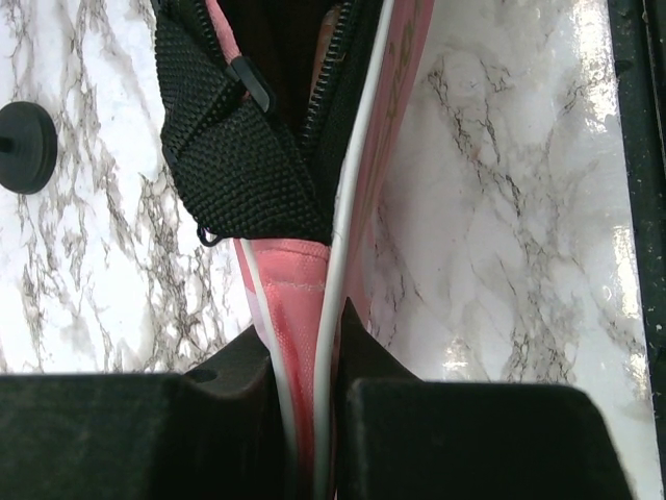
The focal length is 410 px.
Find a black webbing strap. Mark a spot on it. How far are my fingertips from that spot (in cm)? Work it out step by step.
Where the fingertips would meet: pixel (318, 306), depth ≈ 14.9 cm
Black webbing strap: pixel (244, 182), depth ≈ 6.9 cm
Ahead = object depth - fingertip depth = 6.9 - 14.9 = -8.0 cm
Right of the fingertips ≈ -0.9 cm
Down from the fingertips ≈ -3.1 cm
Straight-line distance = √(ahead² + right² + down²) = √((-8.0)² + (-0.9)² + (-3.1)²) = 8.6 cm
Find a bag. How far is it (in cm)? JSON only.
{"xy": [285, 93], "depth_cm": 8.0}
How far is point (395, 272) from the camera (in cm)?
32.2
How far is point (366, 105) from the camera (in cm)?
8.2
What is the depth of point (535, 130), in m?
0.280
